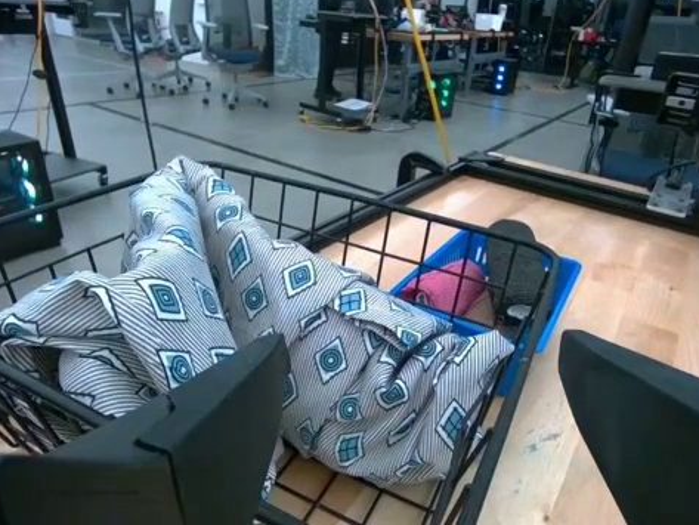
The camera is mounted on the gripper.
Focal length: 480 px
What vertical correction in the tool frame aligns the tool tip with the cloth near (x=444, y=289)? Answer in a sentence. For the arm to point straight at the cloth near (x=444, y=289), its up/down shift in the gripper frame is 8 cm down.
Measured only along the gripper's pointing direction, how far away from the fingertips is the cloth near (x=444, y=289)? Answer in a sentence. The forward offset of the cloth near (x=444, y=289) from the gripper's fingertips along the gripper's axis is 23 cm.
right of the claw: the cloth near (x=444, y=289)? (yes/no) Yes
